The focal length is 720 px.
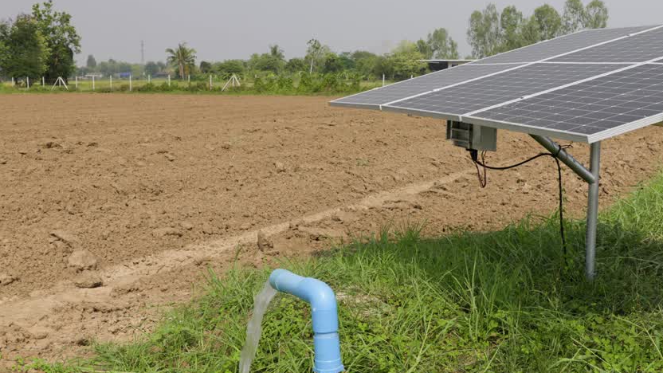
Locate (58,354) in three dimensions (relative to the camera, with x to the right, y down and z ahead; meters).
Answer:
(-1.94, 1.19, 5.08)

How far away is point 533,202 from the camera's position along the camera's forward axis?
9.40 meters

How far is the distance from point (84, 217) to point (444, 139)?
8228 millimetres

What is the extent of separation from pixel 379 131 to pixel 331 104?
9516 millimetres

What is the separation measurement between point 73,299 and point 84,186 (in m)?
3.53

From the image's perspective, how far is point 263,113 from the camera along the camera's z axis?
21.9 meters

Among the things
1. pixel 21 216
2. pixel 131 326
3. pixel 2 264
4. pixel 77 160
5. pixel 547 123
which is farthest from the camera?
pixel 77 160

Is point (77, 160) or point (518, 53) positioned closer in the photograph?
point (518, 53)

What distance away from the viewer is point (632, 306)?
5.16 meters

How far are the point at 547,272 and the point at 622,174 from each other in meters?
5.99

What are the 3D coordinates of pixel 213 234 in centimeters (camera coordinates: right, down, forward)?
(-136, 56, 830)

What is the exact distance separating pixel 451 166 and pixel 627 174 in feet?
9.07

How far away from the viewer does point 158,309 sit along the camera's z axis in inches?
231

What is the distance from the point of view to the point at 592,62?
6310 millimetres

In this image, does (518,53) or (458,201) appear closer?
(518,53)

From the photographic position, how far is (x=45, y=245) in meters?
7.47

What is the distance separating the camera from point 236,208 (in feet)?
30.1

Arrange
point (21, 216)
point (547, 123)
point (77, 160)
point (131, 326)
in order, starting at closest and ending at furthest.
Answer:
point (547, 123) < point (131, 326) < point (21, 216) < point (77, 160)

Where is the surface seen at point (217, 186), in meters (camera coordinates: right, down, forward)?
(-1.60, 0.01, 10.16)

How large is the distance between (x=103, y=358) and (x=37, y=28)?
73975mm

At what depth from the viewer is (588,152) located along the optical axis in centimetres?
1434

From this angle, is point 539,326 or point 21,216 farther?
point 21,216

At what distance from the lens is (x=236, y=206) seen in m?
9.24
